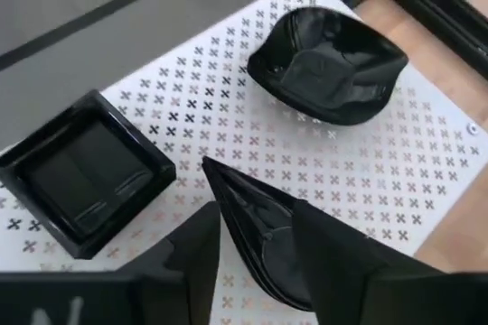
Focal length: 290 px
### Left or right: which direction should I push the square plate near (85,176) to close its gap with the photo's centre line?
right

### Splitting the image down the middle, would the right piece hold less or more of the rounded leaf-shaped plate near (329,59) than the left piece?
more

